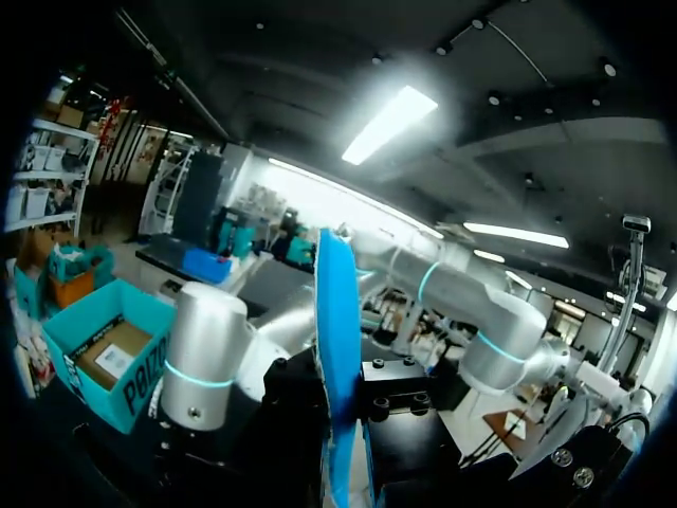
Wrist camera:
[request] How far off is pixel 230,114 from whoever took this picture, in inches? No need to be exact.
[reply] It's roughly 130 in from the lens.
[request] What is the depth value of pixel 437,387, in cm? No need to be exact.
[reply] The camera is 178 cm from pixel 437,387.
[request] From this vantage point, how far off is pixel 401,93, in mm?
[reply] Depth: 1296 mm.
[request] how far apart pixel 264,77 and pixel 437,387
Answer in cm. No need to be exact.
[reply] I get 452 cm.
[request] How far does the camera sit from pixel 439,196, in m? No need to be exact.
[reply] 4.25 m or so.
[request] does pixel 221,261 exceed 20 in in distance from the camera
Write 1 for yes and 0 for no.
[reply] 1
